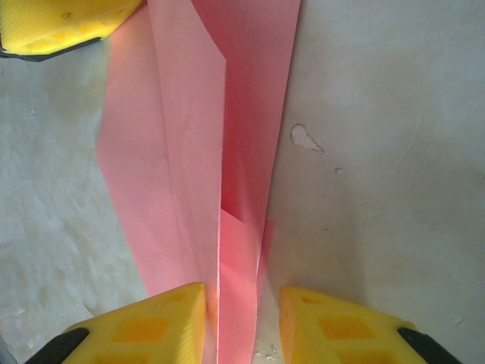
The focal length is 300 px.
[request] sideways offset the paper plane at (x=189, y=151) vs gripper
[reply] From here, 2.0 centimetres left.
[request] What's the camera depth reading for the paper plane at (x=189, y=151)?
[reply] The camera is 11.1 centimetres from the paper plane at (x=189, y=151).
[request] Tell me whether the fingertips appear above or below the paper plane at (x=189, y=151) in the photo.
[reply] In the photo, the fingertips are below the paper plane at (x=189, y=151).
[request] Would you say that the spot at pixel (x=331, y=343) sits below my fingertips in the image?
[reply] Yes.
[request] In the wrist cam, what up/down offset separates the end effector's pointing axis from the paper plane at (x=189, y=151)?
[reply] Go 3.6 centimetres up.
